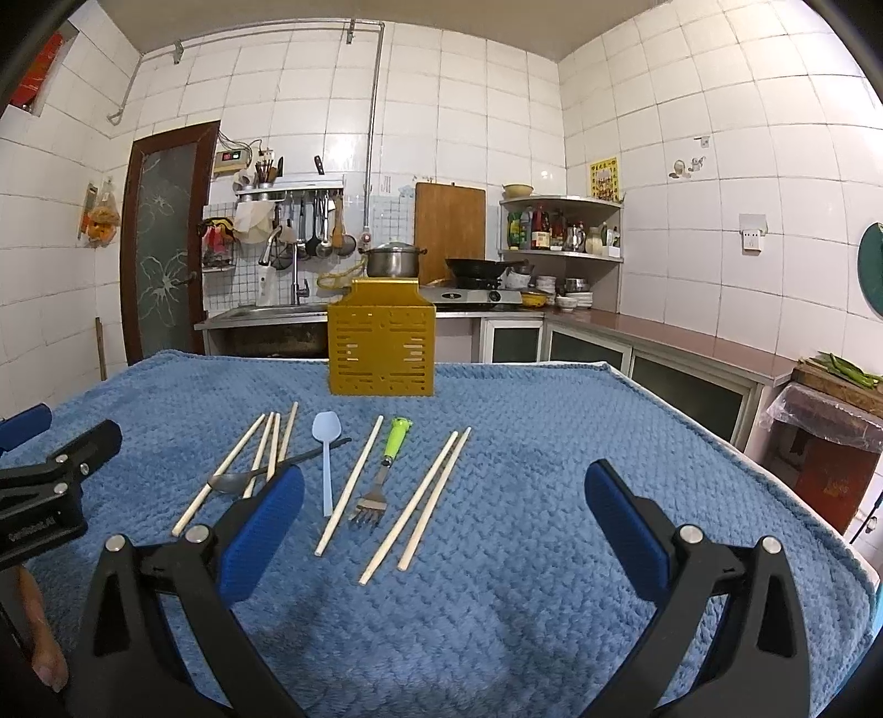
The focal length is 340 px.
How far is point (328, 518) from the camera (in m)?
0.235
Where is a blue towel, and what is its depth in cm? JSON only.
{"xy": [516, 612], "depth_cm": 15.9}
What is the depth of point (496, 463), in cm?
32.6
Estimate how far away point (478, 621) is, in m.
0.153
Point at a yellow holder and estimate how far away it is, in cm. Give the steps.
Pixel: (381, 327)
Edges: (328, 336), (434, 336)
Apparent span = 434 - 328 = 106 px
Actual span ≈ 15.0 cm
Depth = focal length · actual span / apparent span = 340 · 15.0 / 106 = 48.1 cm
